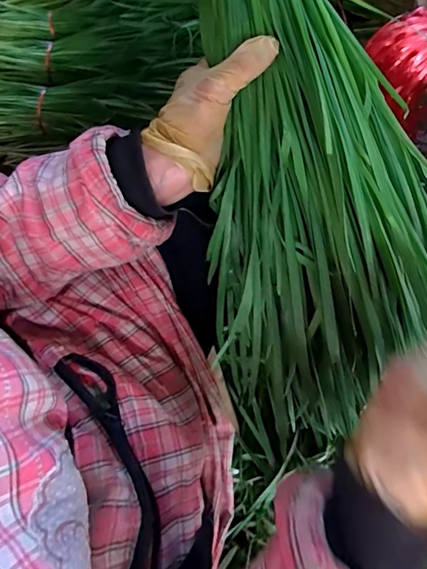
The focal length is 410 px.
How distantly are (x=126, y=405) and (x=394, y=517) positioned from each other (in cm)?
21.6

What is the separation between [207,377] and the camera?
428 millimetres

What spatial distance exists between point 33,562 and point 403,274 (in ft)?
0.804

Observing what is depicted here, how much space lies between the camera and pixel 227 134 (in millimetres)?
295

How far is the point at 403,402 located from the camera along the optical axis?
19.7 cm

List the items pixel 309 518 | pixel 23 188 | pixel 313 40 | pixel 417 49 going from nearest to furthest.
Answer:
pixel 309 518 → pixel 313 40 → pixel 23 188 → pixel 417 49

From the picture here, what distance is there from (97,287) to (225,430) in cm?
18.3

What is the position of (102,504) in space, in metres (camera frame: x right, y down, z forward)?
(-0.065, 0.131, 0.308)

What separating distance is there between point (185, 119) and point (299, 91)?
8.2cm

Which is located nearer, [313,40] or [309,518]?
[309,518]

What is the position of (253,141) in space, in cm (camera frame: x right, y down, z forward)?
(3.0, -10.5, 28.5)

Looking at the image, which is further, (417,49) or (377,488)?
(417,49)

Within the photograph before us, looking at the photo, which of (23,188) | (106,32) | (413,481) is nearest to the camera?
(413,481)

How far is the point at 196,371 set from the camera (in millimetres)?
415

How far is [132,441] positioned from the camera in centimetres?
35.1

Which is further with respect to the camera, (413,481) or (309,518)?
(309,518)

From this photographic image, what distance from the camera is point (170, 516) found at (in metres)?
0.358

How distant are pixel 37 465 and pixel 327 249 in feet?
0.662

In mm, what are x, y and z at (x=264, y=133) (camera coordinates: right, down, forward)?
(36, -109, 279)

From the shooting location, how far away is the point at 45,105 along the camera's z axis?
0.622 metres

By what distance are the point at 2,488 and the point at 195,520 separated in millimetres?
188

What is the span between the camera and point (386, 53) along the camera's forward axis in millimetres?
424

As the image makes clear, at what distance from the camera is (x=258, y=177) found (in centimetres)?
29.0
